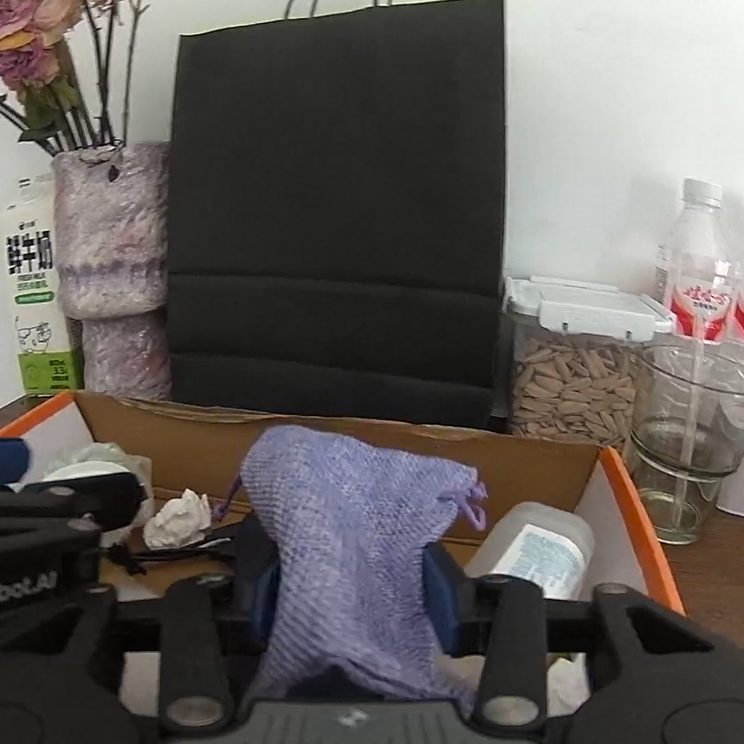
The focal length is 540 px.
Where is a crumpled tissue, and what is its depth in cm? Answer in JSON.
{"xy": [176, 518], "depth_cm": 28.3}
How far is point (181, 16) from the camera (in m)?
0.390
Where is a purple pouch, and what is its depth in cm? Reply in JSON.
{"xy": [355, 518], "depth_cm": 13.1}
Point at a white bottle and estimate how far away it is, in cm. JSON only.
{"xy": [534, 548], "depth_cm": 18.8}
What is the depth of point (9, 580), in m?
0.085
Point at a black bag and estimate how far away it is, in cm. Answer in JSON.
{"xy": [336, 208], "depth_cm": 33.8}
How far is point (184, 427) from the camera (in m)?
0.305
